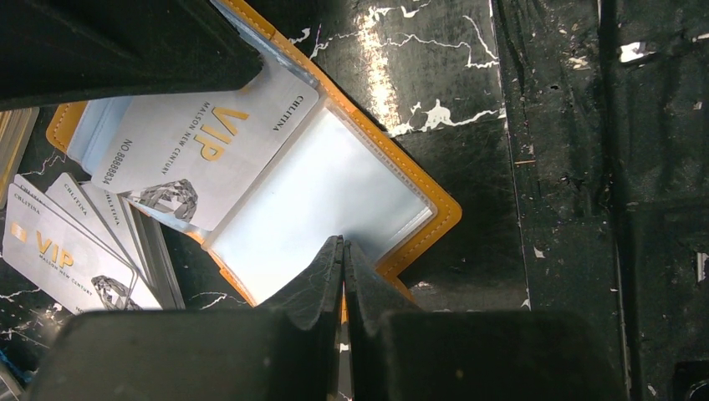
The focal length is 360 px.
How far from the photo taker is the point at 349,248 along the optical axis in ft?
0.419

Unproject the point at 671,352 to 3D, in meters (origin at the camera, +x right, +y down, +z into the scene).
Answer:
(0.122, 0.056, 0.134)

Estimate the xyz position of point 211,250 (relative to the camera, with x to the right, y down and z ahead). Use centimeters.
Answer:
(-6.6, 2.2, 17.5)

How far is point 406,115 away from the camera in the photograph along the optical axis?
13.7 cm

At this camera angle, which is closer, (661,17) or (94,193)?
(661,17)

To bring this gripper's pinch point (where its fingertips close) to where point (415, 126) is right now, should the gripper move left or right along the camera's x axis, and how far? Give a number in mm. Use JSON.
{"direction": "right", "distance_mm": 28}

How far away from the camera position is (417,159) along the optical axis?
14.0cm

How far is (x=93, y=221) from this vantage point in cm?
17.7

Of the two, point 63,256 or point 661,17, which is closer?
point 661,17

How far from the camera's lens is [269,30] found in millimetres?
138

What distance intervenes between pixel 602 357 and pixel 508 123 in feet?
0.364

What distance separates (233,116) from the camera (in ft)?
0.458

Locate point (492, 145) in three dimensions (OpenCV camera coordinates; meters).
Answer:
(0.052, -0.021, 0.131)

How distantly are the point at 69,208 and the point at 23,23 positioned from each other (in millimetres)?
125

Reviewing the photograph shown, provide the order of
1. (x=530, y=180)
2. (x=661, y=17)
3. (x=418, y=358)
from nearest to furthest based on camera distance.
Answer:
1. (x=418, y=358)
2. (x=661, y=17)
3. (x=530, y=180)

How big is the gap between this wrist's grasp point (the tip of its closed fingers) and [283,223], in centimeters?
2.8

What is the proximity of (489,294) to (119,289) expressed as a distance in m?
0.177

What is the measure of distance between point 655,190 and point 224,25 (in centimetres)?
15.0

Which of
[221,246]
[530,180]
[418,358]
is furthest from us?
[221,246]

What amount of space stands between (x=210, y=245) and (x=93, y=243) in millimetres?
62

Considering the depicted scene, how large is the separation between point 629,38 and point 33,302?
0.354 metres

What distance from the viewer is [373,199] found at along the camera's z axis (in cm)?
14.3

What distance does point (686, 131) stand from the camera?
0.115m

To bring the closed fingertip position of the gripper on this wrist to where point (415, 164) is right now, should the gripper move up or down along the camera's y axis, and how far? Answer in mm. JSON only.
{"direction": "up", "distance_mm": 33}

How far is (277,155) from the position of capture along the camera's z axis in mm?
150

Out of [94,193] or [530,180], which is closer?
[530,180]

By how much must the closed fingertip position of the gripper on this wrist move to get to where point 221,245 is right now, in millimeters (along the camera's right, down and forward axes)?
(-58, 2, 22)
